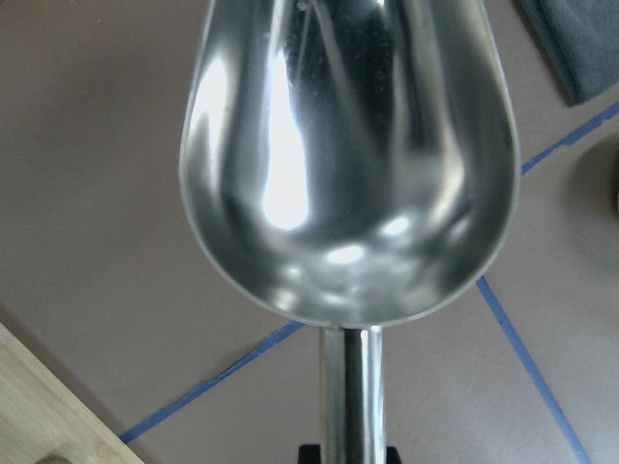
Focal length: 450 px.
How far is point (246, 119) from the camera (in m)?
0.139
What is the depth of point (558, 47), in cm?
37.9
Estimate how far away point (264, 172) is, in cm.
13.5
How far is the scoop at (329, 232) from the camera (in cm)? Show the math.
Real span ≈ 9.3 cm
Opposite edges: (194, 232), (505, 232)
Apparent span = 505 − 194 = 311 px
Distance = focal length × real span / apparent span = 450 × 9.3 / 311 = 13.5 cm
